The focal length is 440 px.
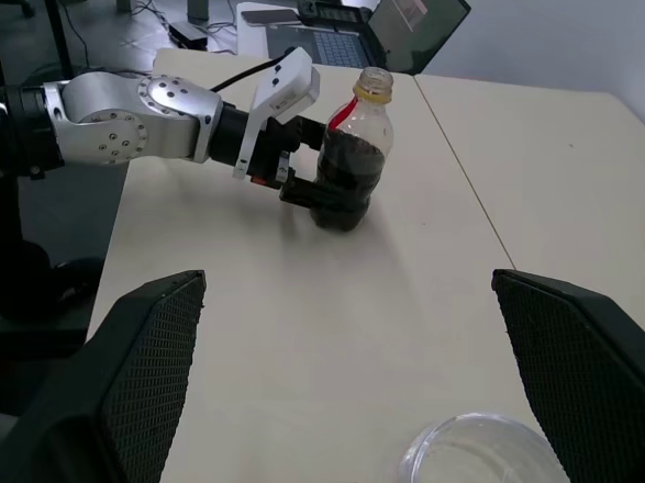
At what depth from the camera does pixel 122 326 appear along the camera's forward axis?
0.069m

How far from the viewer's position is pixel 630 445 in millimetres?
63

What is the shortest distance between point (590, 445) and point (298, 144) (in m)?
0.327

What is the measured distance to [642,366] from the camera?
2.49 inches

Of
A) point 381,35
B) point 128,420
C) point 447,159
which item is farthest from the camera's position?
point 381,35

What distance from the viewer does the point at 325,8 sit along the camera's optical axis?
107.4cm

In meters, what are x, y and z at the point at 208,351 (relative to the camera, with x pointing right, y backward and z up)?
(-0.087, -0.325, -0.084)

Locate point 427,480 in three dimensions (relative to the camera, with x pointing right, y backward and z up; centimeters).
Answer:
(7.3, -29.9, -16.5)

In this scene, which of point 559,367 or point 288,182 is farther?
point 288,182

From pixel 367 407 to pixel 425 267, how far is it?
0.527ft

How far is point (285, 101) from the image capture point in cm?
32.7

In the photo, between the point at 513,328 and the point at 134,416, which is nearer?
the point at 134,416

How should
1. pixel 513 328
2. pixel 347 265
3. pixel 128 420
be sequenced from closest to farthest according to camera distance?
pixel 128 420, pixel 513 328, pixel 347 265

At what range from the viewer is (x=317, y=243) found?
1.377 feet

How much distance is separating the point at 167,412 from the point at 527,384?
71 mm

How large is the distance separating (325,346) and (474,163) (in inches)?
13.71

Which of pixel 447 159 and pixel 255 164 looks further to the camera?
pixel 447 159

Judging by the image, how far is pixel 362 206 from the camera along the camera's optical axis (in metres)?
0.406

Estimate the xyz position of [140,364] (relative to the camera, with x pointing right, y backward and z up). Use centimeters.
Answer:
(-2.9, -6.6, -1.9)

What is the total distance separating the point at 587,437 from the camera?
72 millimetres

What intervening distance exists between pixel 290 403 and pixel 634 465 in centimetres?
27.2

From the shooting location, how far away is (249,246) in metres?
0.400

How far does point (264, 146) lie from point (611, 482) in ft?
1.059
